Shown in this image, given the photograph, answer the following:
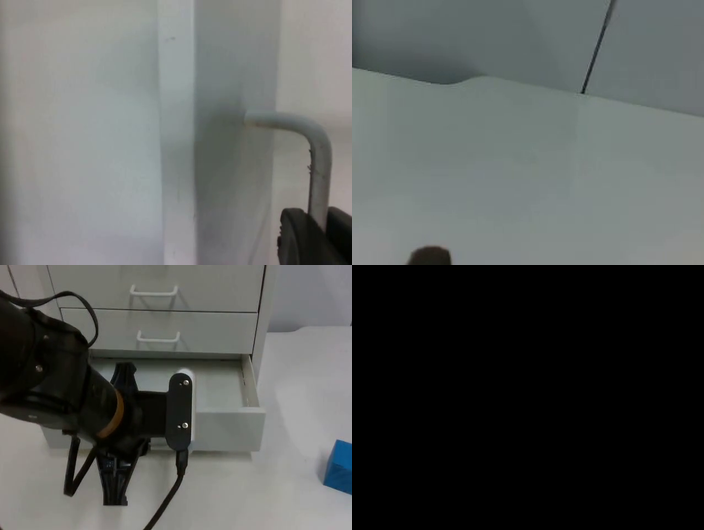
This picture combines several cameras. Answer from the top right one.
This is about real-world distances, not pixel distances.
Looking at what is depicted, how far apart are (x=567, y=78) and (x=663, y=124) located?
0.375 ft

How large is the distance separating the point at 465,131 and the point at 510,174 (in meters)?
0.068

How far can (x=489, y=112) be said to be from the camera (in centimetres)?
71.6

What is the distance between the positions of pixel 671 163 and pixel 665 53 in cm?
11.3

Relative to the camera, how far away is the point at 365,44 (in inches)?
28.71

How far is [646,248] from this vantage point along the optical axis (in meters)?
0.633

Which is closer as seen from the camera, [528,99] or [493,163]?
[493,163]

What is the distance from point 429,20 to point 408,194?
0.190 metres

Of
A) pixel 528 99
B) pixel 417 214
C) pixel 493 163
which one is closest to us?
pixel 417 214

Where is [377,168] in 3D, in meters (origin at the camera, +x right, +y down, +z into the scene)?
(-0.141, 0.034, 0.636)

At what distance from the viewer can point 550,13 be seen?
686 millimetres

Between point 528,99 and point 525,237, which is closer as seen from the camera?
point 525,237

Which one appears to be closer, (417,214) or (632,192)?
(417,214)

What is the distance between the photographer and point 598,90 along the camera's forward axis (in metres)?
0.756

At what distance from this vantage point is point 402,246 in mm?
583

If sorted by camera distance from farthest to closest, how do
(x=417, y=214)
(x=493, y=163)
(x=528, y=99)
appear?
(x=528, y=99) → (x=493, y=163) → (x=417, y=214)

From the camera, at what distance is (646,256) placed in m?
0.625

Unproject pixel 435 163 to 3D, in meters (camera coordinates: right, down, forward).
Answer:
(-0.088, 0.030, 0.653)

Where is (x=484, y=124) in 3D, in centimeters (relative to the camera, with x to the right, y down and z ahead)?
(-4.5, -0.8, 70.2)

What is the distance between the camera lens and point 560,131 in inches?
28.20

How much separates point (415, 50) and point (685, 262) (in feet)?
1.135

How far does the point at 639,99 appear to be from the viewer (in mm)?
762

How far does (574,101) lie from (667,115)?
0.104 meters
